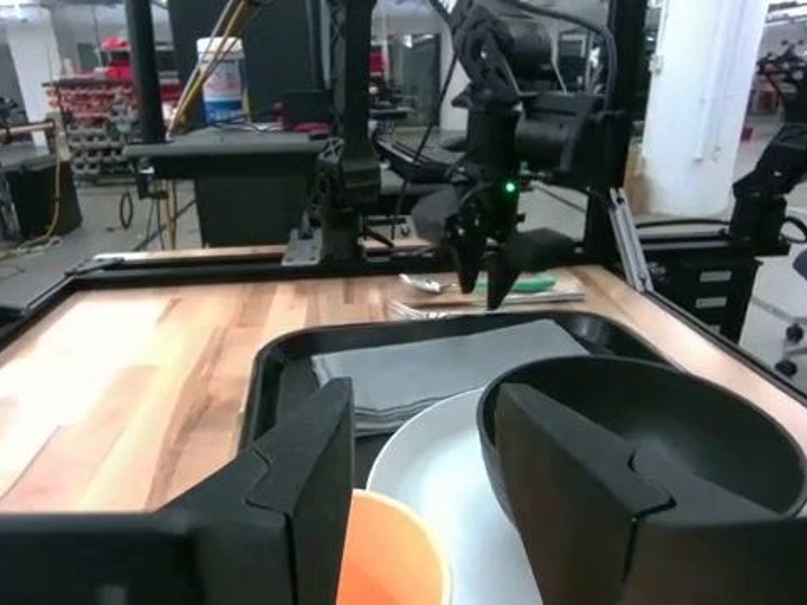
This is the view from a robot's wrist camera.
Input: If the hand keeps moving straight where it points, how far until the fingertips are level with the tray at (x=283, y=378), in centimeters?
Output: About 35 cm, forward only.
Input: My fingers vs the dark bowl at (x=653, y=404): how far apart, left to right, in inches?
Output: 6 in to the right to line up with the dark bowl at (x=653, y=404).
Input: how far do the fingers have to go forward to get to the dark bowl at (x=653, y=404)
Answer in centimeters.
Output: Approximately 20 cm.
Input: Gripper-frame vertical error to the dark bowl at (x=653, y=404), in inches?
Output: The up/down offset of the dark bowl at (x=653, y=404) from the tool axis, in the tool frame, is 5 in down.
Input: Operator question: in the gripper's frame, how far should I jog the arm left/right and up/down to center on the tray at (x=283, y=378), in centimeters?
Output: The alignment correction needed for the tray at (x=283, y=378) in gripper coordinates is 10 cm to the left and 18 cm down.
